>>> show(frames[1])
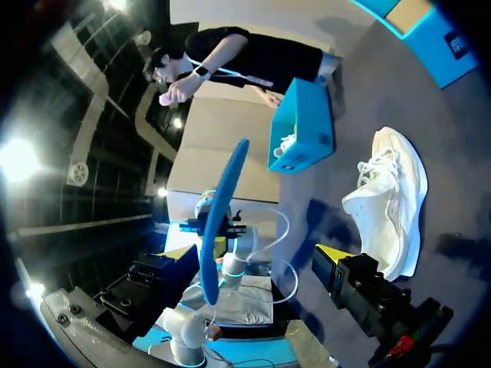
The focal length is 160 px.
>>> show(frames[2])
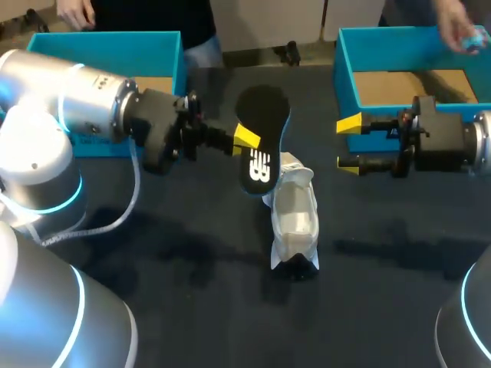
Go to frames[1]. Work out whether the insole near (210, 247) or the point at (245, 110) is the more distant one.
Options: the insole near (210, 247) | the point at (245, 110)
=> the point at (245, 110)
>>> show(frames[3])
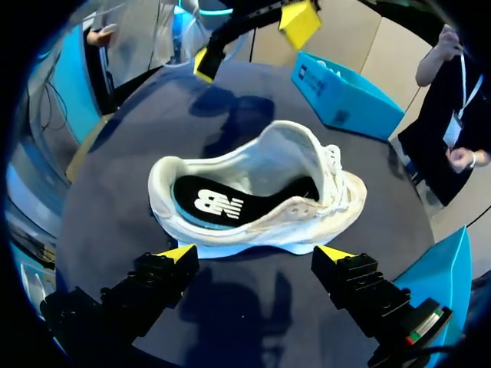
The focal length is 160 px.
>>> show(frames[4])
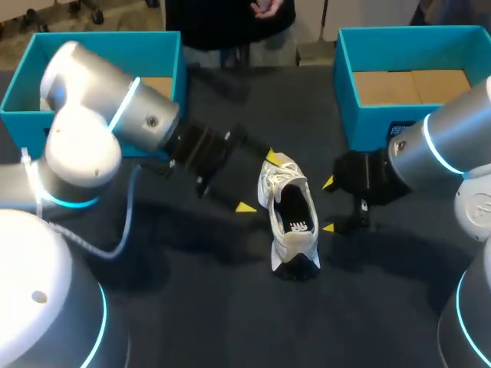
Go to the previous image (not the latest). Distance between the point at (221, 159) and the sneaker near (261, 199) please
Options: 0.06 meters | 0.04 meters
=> 0.06 meters
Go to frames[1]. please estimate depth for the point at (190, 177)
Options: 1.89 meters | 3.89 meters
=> 1.89 meters
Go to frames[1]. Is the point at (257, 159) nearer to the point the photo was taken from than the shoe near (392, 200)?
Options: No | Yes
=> No
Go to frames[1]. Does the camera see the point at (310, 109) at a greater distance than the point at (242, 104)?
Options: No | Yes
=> No
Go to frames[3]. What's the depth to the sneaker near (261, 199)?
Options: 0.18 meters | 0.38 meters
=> 0.18 meters
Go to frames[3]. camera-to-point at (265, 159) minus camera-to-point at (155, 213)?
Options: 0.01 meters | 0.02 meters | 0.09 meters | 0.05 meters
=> 0.05 meters
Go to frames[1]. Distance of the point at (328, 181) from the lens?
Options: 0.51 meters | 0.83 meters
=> 0.51 meters
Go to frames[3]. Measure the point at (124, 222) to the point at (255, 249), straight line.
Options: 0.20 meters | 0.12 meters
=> 0.20 meters
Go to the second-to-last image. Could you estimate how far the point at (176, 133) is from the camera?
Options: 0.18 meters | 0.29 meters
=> 0.29 meters
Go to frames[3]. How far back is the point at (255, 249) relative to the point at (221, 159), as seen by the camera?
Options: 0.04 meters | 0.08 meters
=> 0.04 meters
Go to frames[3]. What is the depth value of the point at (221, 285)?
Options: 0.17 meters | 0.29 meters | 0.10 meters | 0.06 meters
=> 0.17 meters
